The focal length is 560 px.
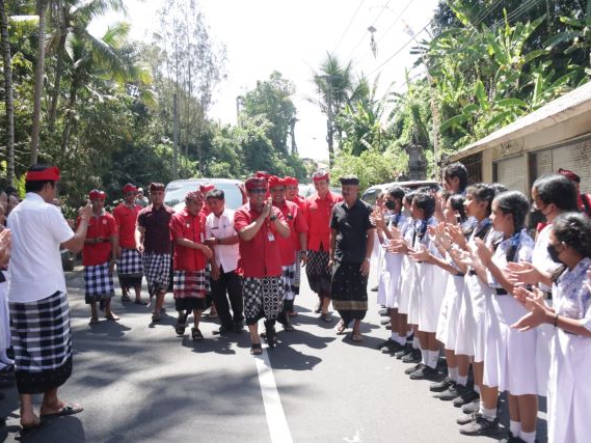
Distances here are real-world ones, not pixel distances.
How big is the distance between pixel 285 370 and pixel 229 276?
202 centimetres

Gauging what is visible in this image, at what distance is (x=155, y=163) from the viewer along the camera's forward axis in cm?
3001

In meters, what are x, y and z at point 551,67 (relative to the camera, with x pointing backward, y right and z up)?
(-21.03, 9.66, 5.81)

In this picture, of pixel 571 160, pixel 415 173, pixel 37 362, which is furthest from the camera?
pixel 415 173

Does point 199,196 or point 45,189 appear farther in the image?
point 199,196

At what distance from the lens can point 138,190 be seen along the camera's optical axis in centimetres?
1082

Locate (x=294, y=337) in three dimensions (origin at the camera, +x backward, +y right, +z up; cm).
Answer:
(-708, -1, -146)

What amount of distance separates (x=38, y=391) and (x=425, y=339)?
343 cm

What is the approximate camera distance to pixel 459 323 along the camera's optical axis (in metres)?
4.48

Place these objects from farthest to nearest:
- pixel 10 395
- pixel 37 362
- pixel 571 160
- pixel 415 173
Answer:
1. pixel 415 173
2. pixel 571 160
3. pixel 10 395
4. pixel 37 362

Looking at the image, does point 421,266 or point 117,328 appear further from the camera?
point 117,328

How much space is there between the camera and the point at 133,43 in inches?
1342

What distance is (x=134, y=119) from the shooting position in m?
27.9

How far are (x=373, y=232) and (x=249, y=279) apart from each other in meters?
1.68

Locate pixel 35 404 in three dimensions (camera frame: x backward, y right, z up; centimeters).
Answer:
(-512, -234, -165)

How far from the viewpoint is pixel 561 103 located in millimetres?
10881

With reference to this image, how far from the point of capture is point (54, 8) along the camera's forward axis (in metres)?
17.9

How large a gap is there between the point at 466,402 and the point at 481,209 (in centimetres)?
162

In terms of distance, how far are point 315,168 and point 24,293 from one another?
62.2 metres

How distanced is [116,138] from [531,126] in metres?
17.9

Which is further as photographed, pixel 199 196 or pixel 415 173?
pixel 415 173

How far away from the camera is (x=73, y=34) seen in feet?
66.8

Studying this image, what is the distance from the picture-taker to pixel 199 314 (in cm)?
729
